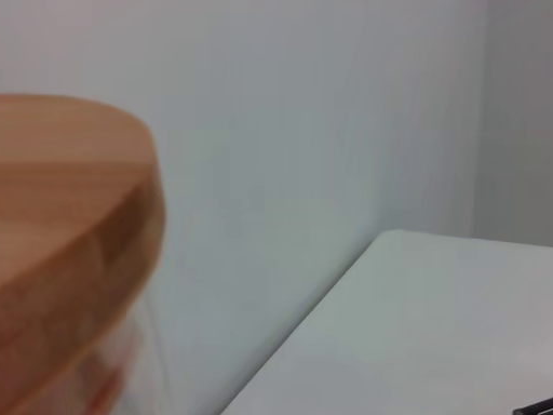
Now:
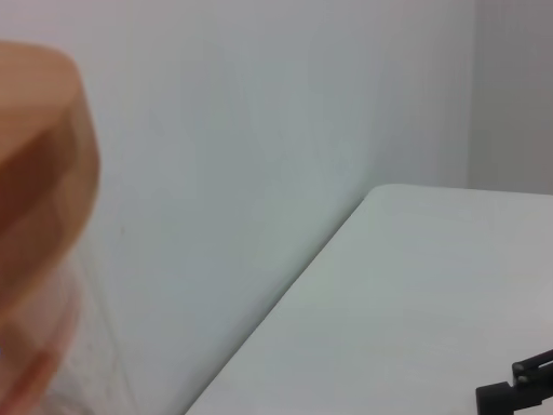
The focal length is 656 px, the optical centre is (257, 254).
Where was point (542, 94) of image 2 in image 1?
[549, 148]
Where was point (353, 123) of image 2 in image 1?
[365, 170]
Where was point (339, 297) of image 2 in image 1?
[346, 337]
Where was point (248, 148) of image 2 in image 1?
[266, 191]
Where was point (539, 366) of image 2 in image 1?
[538, 414]
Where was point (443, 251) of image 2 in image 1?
[448, 297]
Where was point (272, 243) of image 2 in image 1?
[284, 282]
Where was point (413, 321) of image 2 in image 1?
[417, 364]
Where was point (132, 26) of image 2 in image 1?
[166, 76]
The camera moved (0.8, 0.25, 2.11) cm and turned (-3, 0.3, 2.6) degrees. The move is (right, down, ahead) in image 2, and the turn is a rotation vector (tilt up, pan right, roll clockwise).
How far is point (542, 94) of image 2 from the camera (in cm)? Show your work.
Match in image 1: (549, 148)
Lens distortion: small
Corrected for the turn = (549, 148) rotated by (3, -0.3, -2.6) degrees = (542, 99)
Parallax in y = 99 − 94 = 5 px, too small to triangulate
Depth by eye ≈ 98.2 cm
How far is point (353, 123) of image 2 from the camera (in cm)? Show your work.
Match in image 1: (365, 170)
Lens distortion: small
Corrected for the turn = (365, 170) rotated by (3, -0.3, -2.6) degrees = (358, 130)
Parallax in y = 130 − 123 = 7 px, too small to triangulate
Depth by eye ≈ 66.4 cm
